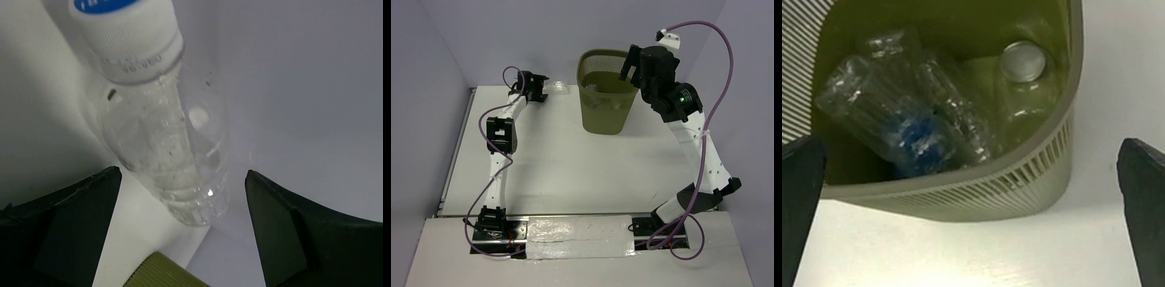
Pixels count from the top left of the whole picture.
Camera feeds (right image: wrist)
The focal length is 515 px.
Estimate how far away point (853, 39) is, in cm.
50.3
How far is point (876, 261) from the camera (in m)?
0.581
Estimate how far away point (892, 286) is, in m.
0.567
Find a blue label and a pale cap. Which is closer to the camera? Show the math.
Blue label: at (901, 124), depth ≈ 50.0 cm
Pale cap: at (1019, 62), depth ≈ 59.0 cm
Comparison: 50.0 < 59.0
Closer: blue label
